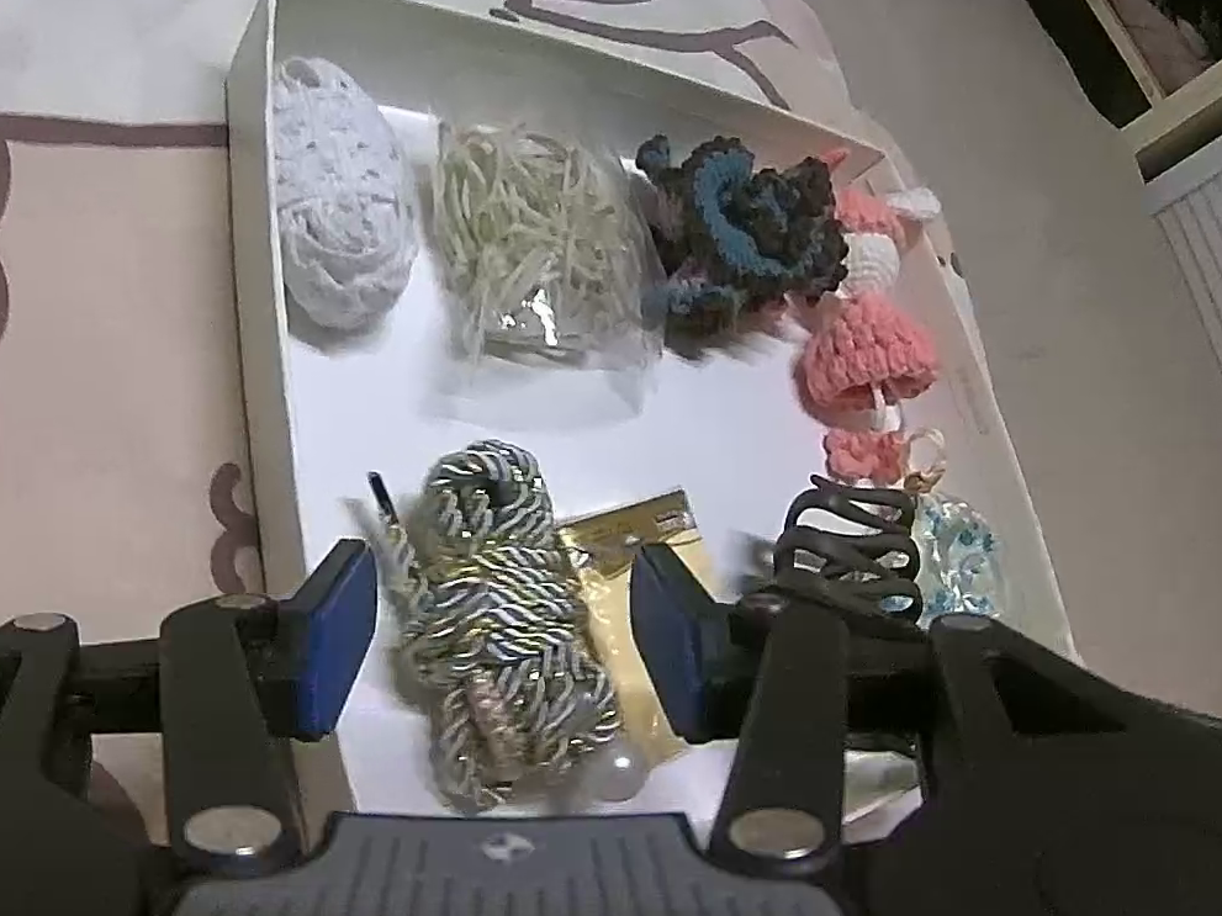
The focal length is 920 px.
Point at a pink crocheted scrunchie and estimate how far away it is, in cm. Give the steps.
Location: (866, 353)
Opposite edges: (849, 297), (875, 399)
Span in the image = √((875 − 849)² + (399 − 297)²) = 105 px
True span ≈ 4.3 cm
Depth = focal length × true span / span in the image = 920 × 4.3 / 105 = 37.7 cm
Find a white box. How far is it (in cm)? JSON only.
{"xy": [723, 430], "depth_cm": 33.7}
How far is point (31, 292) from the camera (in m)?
0.222
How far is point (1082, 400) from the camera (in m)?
0.591
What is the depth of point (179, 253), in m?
0.253
